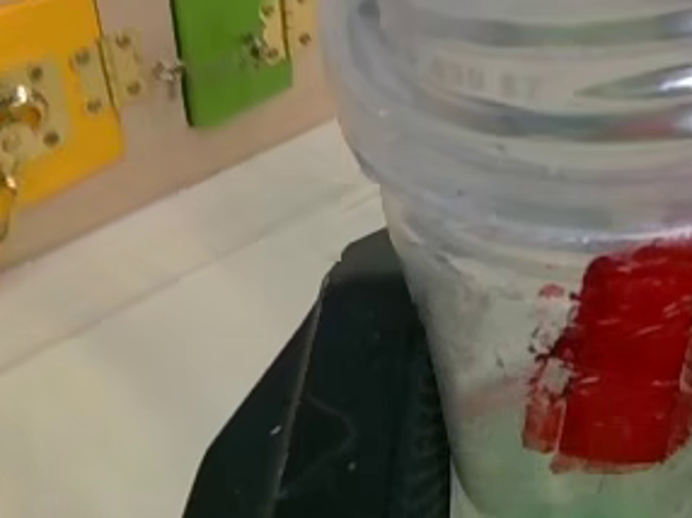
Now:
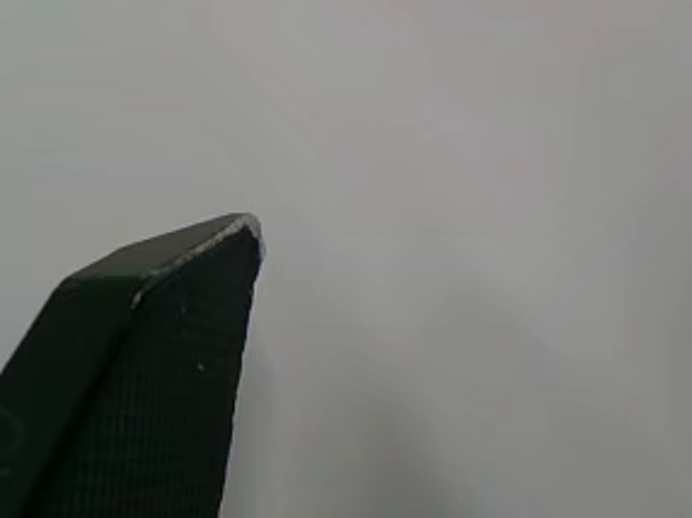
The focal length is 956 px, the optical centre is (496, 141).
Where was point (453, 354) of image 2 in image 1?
out of view
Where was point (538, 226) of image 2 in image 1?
out of view
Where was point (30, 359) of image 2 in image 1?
on the gripper
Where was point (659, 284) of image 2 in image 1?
out of view
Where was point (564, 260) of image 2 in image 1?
out of view
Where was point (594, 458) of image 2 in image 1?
out of view
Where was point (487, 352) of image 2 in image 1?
out of view
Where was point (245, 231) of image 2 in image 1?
on the gripper
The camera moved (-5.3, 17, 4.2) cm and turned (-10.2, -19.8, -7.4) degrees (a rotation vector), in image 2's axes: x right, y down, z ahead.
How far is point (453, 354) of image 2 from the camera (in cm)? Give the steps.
Same point in image 1: out of view, so can't triangulate
Estimated depth ≈ 13.6 cm
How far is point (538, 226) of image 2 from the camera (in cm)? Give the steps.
Same point in image 1: out of view, so can't triangulate
Estimated depth ≈ 15.1 cm
